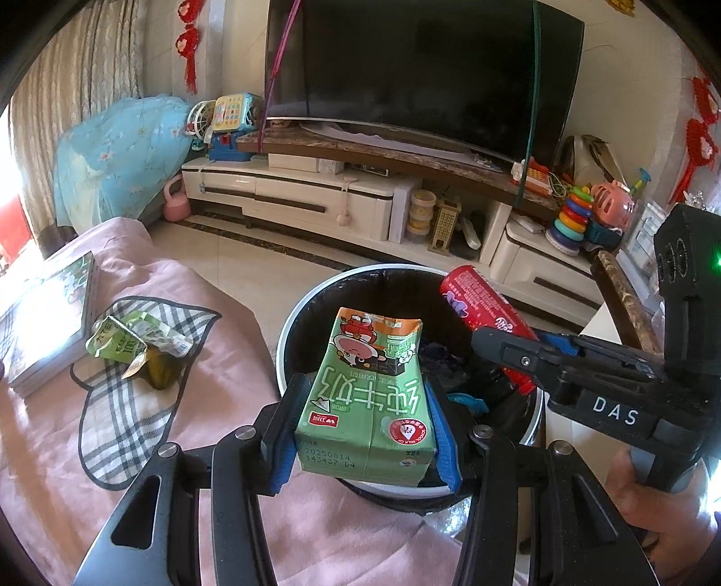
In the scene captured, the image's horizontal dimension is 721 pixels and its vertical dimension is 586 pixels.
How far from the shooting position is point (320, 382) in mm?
103

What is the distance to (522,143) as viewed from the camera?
762 millimetres

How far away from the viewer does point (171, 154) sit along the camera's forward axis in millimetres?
1032

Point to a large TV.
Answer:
[418, 67]

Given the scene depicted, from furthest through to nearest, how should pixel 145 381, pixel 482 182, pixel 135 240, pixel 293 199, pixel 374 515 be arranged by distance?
pixel 293 199 > pixel 482 182 > pixel 135 240 > pixel 145 381 > pixel 374 515

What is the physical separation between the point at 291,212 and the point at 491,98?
89.4 centimetres

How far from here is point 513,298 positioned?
103.0cm

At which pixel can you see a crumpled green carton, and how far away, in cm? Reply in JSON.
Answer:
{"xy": [131, 342], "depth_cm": 17.9}

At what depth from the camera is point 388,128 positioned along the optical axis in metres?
0.89

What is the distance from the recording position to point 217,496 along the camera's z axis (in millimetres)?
49

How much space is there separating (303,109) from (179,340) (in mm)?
1181

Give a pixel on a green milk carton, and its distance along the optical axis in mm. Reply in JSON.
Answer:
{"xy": [370, 397], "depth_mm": 100}

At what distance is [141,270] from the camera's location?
0.28 metres

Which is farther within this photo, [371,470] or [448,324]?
[448,324]

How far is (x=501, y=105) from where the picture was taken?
0.70 m

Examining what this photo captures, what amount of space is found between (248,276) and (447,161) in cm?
83.6

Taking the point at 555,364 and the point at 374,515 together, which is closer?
the point at 555,364

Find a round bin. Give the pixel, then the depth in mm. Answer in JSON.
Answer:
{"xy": [288, 325], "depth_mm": 197}

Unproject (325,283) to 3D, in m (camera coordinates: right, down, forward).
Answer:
(-0.033, -0.022, 0.243)

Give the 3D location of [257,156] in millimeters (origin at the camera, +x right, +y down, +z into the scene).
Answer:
(-484, -697, 1078)

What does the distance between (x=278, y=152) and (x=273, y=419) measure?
3.568 ft

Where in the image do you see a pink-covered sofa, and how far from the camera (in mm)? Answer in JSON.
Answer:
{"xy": [225, 360], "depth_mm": 200}

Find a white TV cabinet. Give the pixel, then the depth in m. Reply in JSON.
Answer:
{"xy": [293, 198], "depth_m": 1.010}
